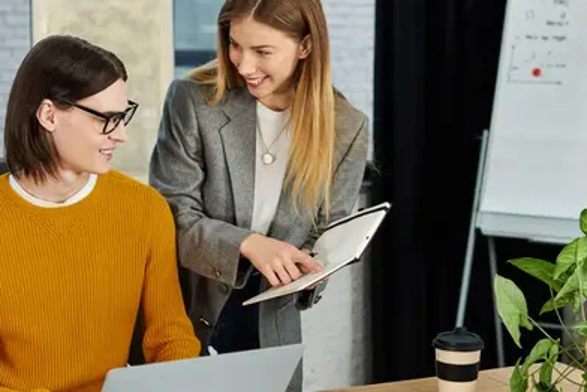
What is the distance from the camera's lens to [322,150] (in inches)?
91.4

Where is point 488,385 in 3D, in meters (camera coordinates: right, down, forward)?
(0.34, 0.33, 2.15)

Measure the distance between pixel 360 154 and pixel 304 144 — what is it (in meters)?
0.15

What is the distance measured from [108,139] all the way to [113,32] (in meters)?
1.72

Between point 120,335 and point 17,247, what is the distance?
25 centimetres

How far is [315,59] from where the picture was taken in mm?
2283

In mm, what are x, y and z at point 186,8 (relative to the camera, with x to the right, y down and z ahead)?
(-363, -637, 4169)

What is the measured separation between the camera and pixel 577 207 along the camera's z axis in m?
3.62

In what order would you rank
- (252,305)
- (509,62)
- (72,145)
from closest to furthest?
(72,145)
(252,305)
(509,62)

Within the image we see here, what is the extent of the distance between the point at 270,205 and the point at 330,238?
9.0 inches

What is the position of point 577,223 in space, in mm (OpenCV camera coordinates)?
(829, 81, 3583)

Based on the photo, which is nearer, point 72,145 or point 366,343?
point 72,145

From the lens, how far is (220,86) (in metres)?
2.35

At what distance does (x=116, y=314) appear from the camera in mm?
2130

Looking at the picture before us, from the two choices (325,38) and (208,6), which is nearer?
(325,38)

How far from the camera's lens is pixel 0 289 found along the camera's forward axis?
2.01 meters

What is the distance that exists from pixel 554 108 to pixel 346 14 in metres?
1.05

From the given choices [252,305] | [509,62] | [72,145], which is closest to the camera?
[72,145]

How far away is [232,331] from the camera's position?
248 centimetres

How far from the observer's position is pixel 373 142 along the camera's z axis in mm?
4105

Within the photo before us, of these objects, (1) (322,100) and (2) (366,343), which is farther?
(2) (366,343)

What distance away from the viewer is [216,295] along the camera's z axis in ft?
7.70

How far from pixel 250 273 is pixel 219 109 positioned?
0.32 metres
